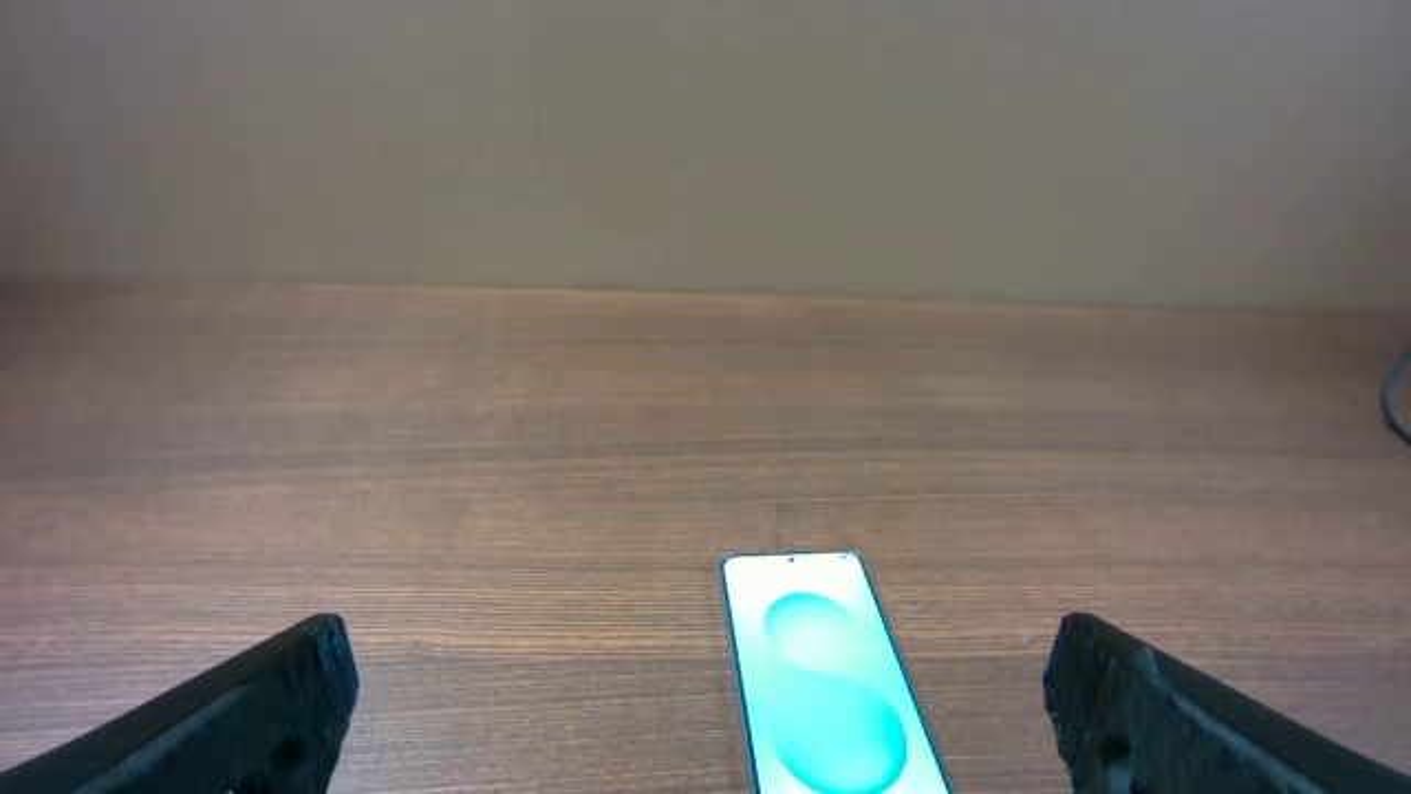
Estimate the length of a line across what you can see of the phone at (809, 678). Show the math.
Real size ≈ 6.8 cm
Opposite edges: (738, 690), (899, 665)
Apparent size = √((899 - 738)² + (690 - 665)²) = 163 px
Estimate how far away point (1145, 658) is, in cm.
7.7
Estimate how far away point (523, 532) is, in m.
0.36
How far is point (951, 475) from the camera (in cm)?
41.8
